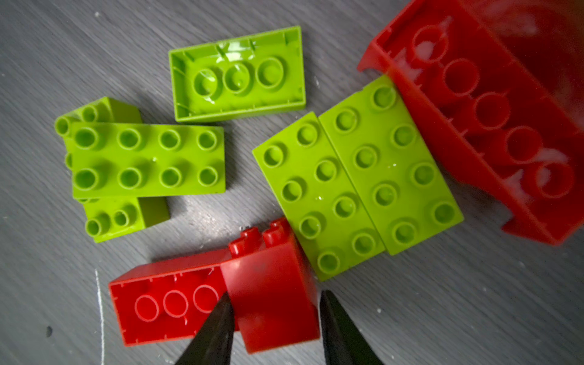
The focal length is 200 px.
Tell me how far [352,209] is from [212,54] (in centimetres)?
9.6

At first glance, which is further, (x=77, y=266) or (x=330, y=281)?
(x=77, y=266)

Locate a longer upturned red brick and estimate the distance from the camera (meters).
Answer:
(167, 304), 0.100 meters

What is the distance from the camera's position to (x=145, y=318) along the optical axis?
10.2cm

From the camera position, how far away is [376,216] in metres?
0.09

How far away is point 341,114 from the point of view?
0.09 m

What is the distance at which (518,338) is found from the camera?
0.325 ft

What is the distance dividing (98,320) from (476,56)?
240 millimetres

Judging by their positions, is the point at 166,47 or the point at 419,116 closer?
the point at 419,116

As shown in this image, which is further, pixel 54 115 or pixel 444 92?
pixel 54 115

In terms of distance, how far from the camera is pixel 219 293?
0.09 metres

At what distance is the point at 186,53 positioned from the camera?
0.324 feet

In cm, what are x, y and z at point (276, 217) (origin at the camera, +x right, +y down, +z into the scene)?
(-0.2, 1.7, 11.1)

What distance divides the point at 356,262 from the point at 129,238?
13.1 cm

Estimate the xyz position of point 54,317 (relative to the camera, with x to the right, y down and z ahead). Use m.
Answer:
(-0.153, 0.085, 0.139)

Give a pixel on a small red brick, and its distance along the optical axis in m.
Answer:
[272, 293], 0.082 m

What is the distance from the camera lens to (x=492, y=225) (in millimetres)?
97

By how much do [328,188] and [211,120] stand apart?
0.07m

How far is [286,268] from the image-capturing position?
80mm
